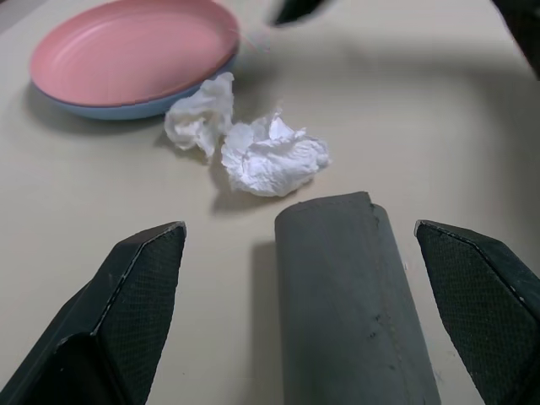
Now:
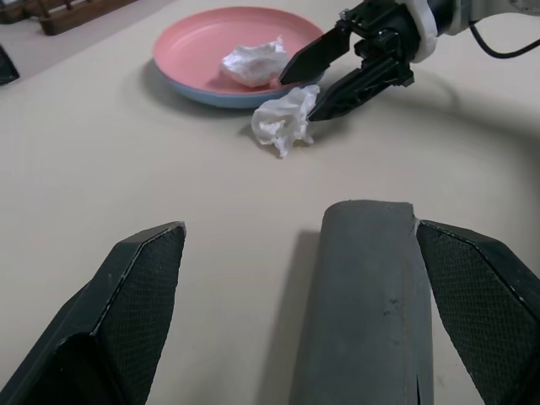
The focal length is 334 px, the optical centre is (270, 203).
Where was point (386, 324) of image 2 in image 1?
[375, 347]
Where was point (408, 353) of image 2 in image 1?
[408, 375]
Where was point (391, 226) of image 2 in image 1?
[350, 223]
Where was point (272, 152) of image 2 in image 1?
[197, 157]
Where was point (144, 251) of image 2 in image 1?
on the gripper
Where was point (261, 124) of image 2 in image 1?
[177, 127]
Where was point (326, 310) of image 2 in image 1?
[304, 349]
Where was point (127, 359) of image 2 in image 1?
on the gripper
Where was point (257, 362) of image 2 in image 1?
out of view
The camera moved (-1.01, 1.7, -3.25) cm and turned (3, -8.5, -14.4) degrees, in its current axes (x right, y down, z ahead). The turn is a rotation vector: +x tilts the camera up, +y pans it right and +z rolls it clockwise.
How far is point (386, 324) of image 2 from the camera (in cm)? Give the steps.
In image 1: (375, 347)
Lens distortion: small
Corrected for the turn = (375, 347) rotated by (-3, 8.5, 14.4) degrees = (390, 406)
Parallax in y = 406 − 324 = 82 px
Pixels from centre = 406 − 203 = 203 px
Depth = (focal length × move down − pixels from centre × move ahead) ÷ parallax = (334 × 1.7 − 203 × (-3.25)) ÷ 82 = (567.8 − (-659.75)) ÷ 82 = 1227.55 ÷ 82 = 15.0 cm
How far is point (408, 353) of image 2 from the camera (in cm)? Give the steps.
In image 1: (408, 375)
Lens distortion: small
Corrected for the turn = (408, 375) rotated by (-3, 8.5, 14.4) degrees = (419, 449)
Parallax in y = 449 − 353 = 96 px
Pixels from centre = 449 − 203 = 246 px
Depth = (focal length × move down − pixels from centre × move ahead) ÷ parallax = (334 × 1.7 − 246 × (-3.25)) ÷ 96 = (567.8 − (-799.5)) ÷ 96 = 1367.3 ÷ 96 = 14.2 cm
